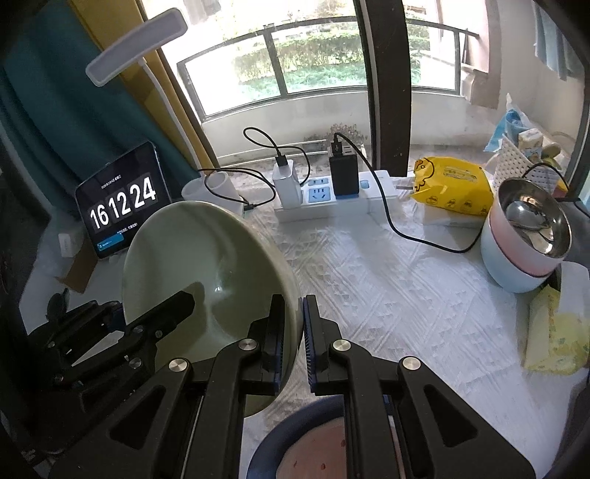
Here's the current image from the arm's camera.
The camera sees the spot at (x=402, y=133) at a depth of 36.7 centimeters.
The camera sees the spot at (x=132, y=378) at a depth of 6.5 centimeters.
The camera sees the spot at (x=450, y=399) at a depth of 4.4 centimeters.
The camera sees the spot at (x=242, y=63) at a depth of 133.5 centimeters.
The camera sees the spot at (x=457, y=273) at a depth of 22.9 centimeters.
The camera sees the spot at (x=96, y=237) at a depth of 36.5 centimeters.
